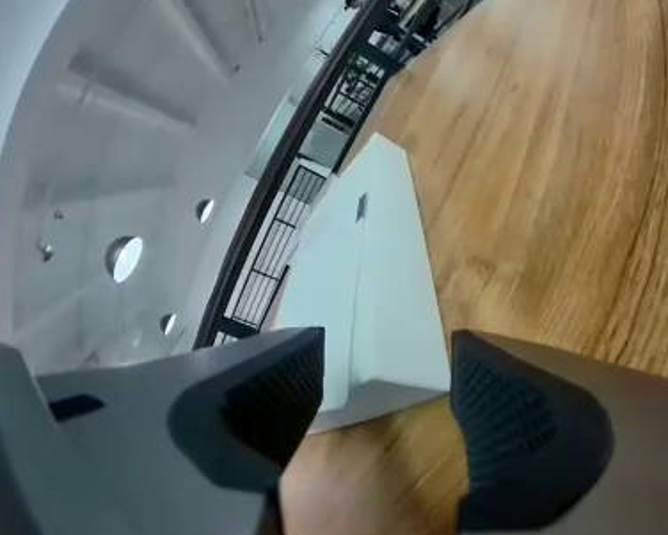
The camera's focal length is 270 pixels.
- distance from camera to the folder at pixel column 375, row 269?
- roughly 15.6cm
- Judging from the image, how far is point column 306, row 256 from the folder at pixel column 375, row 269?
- roughly 14.3cm
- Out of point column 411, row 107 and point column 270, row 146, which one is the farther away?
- point column 270, row 146
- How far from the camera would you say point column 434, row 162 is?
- roughly 26.9cm
